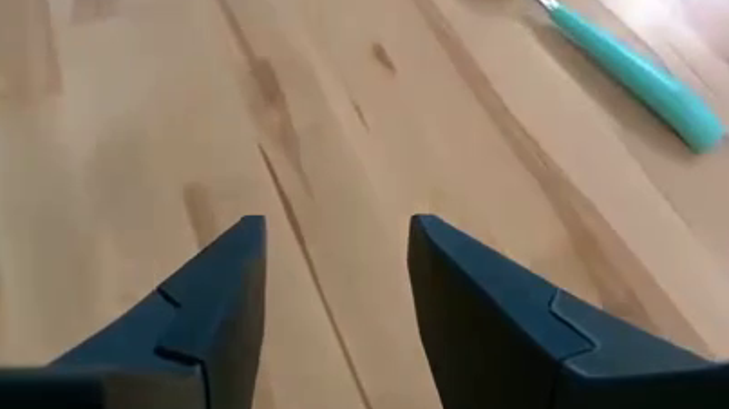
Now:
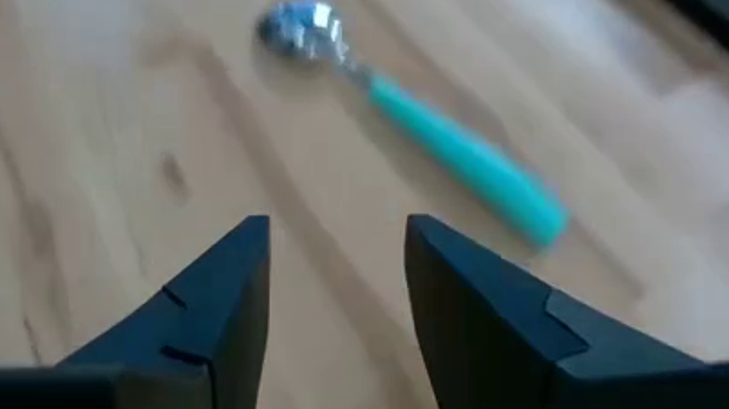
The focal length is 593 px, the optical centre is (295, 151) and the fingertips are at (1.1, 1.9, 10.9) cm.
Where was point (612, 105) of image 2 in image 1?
out of view
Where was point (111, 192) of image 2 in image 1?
[329, 64]
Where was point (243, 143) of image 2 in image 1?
[440, 41]
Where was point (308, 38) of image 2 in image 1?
out of view
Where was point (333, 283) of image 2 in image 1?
[522, 153]
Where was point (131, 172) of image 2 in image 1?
[345, 51]
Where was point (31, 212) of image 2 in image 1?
[260, 69]
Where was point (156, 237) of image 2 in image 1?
[373, 101]
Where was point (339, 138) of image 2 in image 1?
[522, 47]
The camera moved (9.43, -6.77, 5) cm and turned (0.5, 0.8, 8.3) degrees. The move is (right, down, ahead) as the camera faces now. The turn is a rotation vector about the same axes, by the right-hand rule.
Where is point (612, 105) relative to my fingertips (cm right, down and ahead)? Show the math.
Match in image 1: out of view, so can't triangulate
Estimated depth: about 28.9 cm
Right of the camera: about 15.6 cm
Down from the camera: about -2.2 cm
From the fingertips = (right, down, depth) - fingertips = (15.6, -2.2, 28.9) - (1.1, 1.9, 10.9) = (14.5, -4.1, 18.0) cm
Between the fingers? no
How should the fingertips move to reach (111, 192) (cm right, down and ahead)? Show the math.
Match in image 1: (329, 64)
Lens distortion: small
Corrected for the turn = (329, 64) rotated by (-0.5, -0.8, -8.3) degrees = (308, 66)
Shift in x = 308 - 111 = 197 px
Pixels from centre = 308 - 295 = 13 px
Depth = (focal length * move right - pixels from centre * move ahead) / shift = (593 * 9.43 - 13 * 5) / 197 = (5591.99 - 65) / 197 = 5526.99 / 197 = 28.1 cm
Right of the camera = (x - centre x) * depth / focal length = (111 - 295) * 28.1 / 593 = -8.7 cm
Down from the camera = (y - centre y) * depth / focal length = (192 - 151) * 28.1 / 593 = 1.9 cm
From the fingertips = (right, down, depth) - fingertips = (-8.7, 1.9, 28.1) - (1.1, 1.9, 10.9) = (-9.8, 0.0, 17.2) cm
Between the fingers? no
